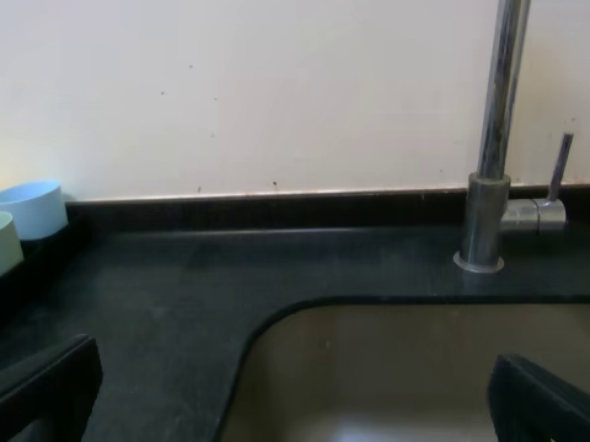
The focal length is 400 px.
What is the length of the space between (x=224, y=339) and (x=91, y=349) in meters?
0.266

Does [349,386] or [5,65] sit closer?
[349,386]

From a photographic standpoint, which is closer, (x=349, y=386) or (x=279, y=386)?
(x=279, y=386)

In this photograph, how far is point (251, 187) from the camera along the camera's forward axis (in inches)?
20.09

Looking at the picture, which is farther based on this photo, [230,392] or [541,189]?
[541,189]

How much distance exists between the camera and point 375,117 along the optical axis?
1.501 feet

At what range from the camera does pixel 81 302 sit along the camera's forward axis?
0.416 m

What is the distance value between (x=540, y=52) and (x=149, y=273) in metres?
0.484

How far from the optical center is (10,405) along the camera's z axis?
0.068 metres

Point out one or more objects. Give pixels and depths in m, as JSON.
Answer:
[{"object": "faucet", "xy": [493, 135], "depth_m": 0.359}]

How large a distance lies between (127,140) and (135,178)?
50mm

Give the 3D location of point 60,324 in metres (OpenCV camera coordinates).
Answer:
(-0.227, 0.101, 0.388)

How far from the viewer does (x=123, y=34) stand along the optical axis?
0.447 meters

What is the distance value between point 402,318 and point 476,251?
0.101 m

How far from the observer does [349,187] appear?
1.630 ft

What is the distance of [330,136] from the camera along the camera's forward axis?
1.551 ft

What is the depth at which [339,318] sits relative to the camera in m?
0.386

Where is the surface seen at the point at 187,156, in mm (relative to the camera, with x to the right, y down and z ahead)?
(-134, -80, 501)
